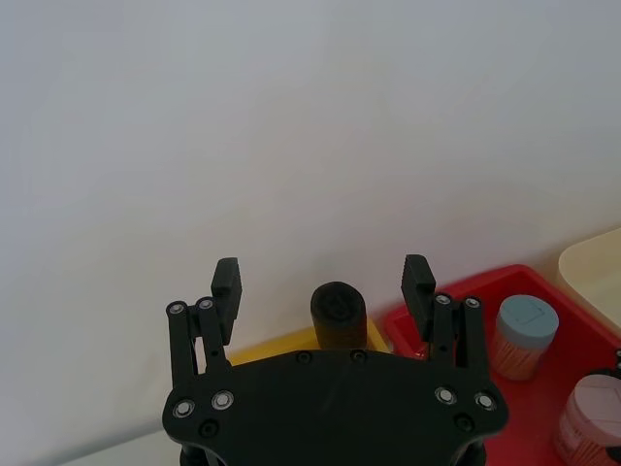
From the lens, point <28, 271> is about 26.3 cm away.
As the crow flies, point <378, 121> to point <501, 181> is 15.5 cm.
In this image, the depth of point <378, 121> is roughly 28.4 cm.
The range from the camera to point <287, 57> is 24.5 cm.
